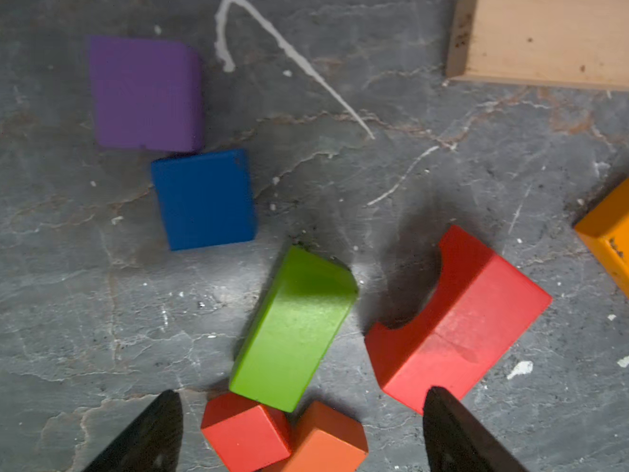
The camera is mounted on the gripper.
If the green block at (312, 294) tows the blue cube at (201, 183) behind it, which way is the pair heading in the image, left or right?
right
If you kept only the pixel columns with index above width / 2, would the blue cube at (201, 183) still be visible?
no
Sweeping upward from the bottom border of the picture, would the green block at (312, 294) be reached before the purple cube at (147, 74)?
yes
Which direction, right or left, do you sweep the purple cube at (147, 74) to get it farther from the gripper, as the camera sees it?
left
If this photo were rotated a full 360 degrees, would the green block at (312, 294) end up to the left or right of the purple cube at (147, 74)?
right
